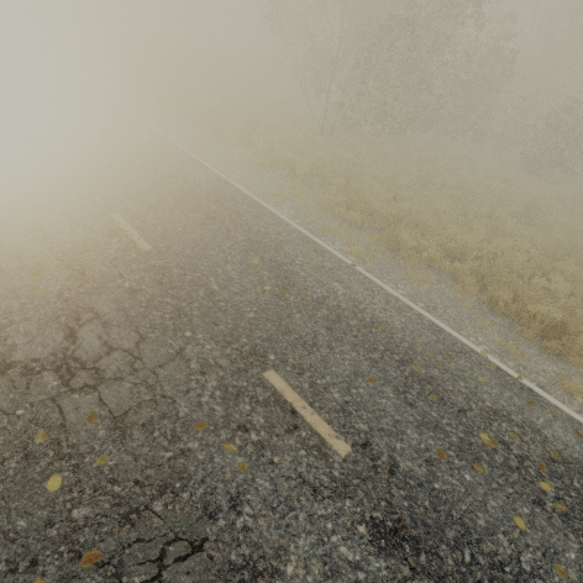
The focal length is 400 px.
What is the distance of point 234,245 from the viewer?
799 cm

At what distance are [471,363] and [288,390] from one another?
3.24 meters

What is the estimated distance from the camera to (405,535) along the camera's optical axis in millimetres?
3560

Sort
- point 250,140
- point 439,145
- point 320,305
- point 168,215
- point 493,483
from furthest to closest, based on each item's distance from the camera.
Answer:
point 439,145 → point 250,140 → point 168,215 → point 320,305 → point 493,483

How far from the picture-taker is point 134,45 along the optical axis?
2990 centimetres

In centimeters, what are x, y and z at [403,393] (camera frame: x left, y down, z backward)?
(-155, 142, -525)

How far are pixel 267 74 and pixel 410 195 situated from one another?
69.0ft

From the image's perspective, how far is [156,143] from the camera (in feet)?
41.2

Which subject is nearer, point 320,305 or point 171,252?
point 320,305

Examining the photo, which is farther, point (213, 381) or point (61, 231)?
point (61, 231)

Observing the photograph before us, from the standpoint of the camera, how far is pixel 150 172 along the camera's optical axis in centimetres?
1040

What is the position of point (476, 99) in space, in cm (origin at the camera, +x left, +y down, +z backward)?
(-996, -1017, -2176)

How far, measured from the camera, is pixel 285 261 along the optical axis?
25.9 feet

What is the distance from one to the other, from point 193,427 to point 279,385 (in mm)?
1196

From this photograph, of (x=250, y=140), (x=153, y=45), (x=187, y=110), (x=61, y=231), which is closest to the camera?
(x=61, y=231)

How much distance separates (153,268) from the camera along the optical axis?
6750 millimetres

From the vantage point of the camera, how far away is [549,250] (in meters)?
11.3

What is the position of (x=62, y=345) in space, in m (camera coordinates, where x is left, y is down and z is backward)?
(2.81, 0.69, -5.03)

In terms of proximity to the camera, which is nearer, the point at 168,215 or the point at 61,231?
the point at 61,231

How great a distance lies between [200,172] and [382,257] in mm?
5510

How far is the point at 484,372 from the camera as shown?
6069mm

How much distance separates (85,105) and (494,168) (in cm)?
1788
